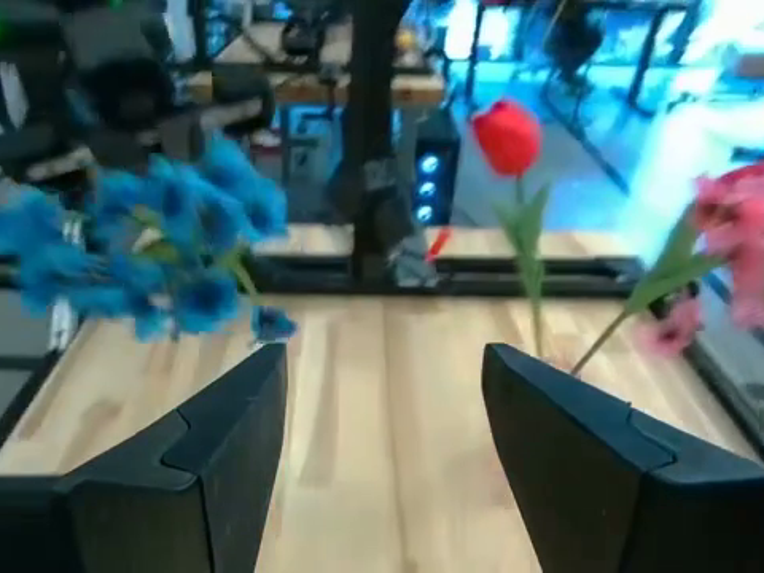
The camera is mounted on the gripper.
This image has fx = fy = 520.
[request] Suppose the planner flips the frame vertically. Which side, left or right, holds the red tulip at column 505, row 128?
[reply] Right
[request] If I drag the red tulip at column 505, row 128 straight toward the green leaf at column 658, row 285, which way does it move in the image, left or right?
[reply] Right
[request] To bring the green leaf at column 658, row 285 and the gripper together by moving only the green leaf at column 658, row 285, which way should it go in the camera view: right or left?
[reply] Left
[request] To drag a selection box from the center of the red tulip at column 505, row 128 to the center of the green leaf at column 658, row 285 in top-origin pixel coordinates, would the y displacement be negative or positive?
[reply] Positive
